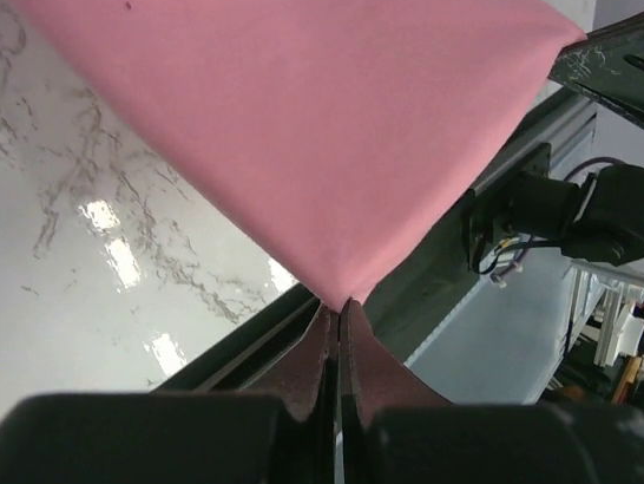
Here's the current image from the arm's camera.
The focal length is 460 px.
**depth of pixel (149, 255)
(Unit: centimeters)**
21.4 cm

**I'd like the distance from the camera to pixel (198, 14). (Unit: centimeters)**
15.6 cm

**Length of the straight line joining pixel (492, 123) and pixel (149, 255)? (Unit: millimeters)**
158 mm

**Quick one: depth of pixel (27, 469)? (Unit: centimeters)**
3.1 cm

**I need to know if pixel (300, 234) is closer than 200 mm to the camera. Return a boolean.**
true

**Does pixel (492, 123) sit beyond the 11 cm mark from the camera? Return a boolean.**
true

